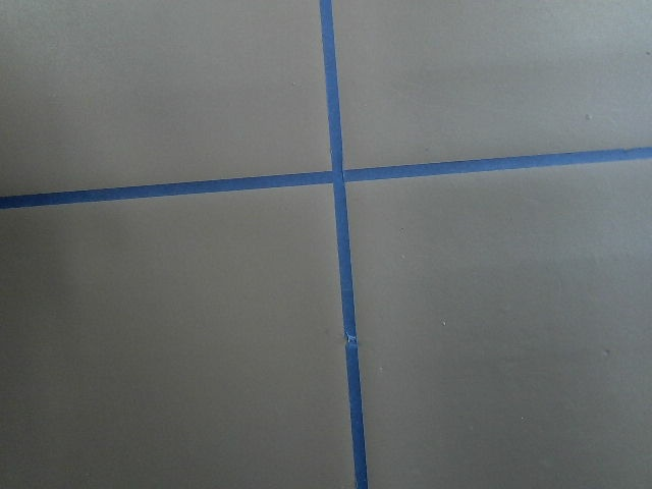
1. Under 200 mm from the camera, the surface at (275, 95)?
1. No
2. Yes
1. No
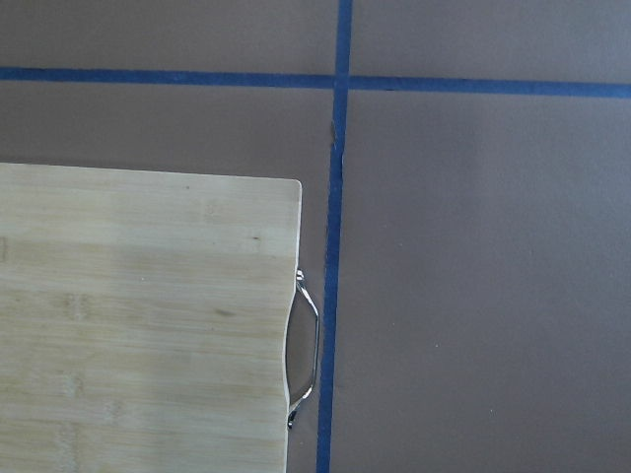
2. Under 500 mm from the camera, the surface at (608, 310)?
1. Yes
2. No
1. Yes
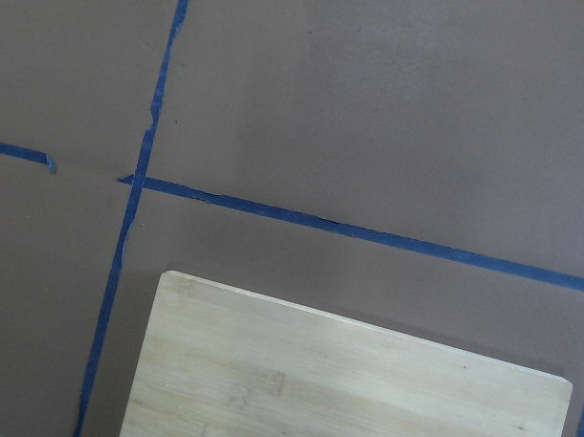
3. Under 200 mm from the camera, the surface at (190, 253)?
1. Yes
2. No
2. No
